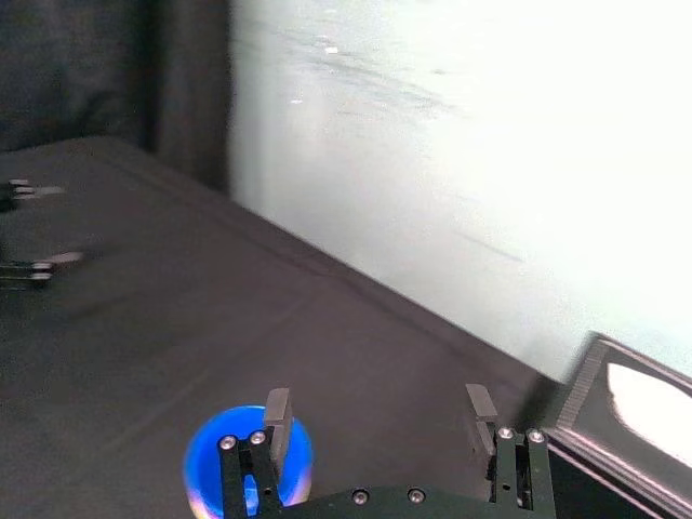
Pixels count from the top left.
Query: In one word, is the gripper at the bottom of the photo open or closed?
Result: Open
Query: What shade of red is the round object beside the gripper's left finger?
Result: It's blue, not red.
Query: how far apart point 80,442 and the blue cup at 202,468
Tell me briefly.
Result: Somewhere around 0.158 metres.
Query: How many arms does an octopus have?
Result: Eight arms
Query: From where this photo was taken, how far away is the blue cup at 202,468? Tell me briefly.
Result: 0.243 metres or so.
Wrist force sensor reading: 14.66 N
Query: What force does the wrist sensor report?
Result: The wrist sensor reports a force of 14.66 N.
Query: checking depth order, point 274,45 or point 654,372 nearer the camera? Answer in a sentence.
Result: It looks like point 654,372 is nearer.
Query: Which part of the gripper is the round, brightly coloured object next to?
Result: It is next to the gripper's left finger.
